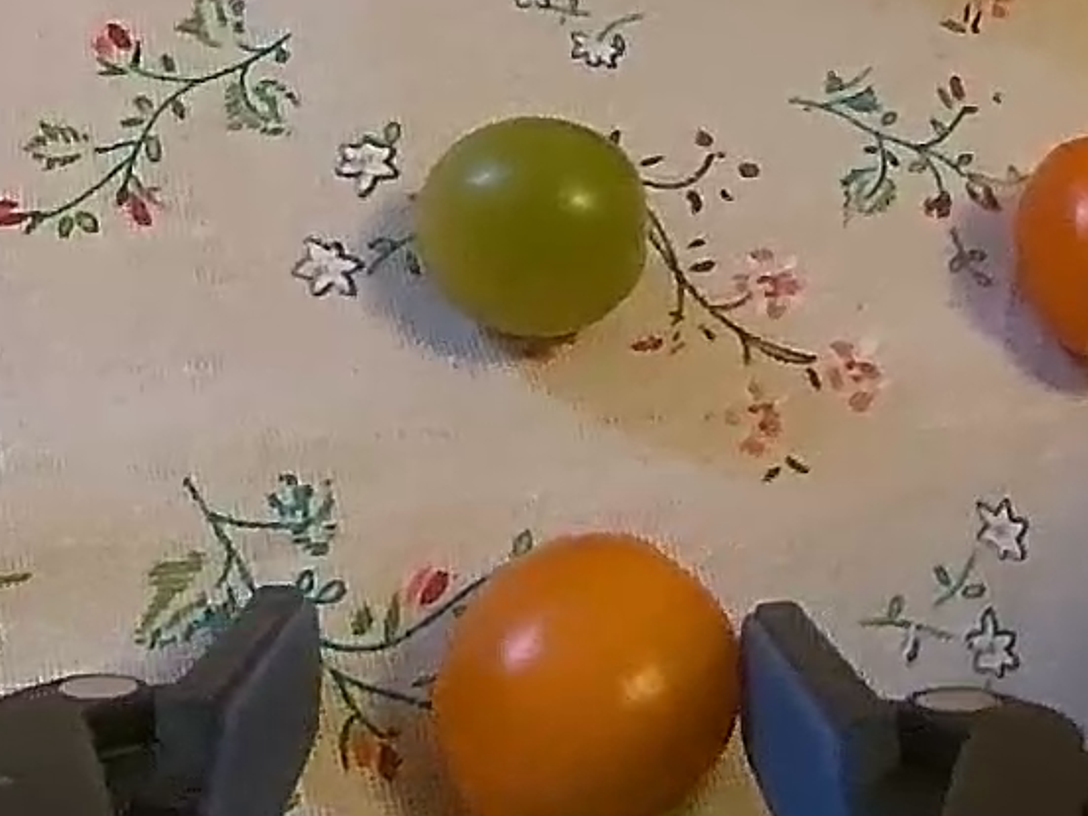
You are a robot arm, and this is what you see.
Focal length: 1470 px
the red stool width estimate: not in frame
green tomato position in the image: <533, 223>
orange tomato in frame: yes
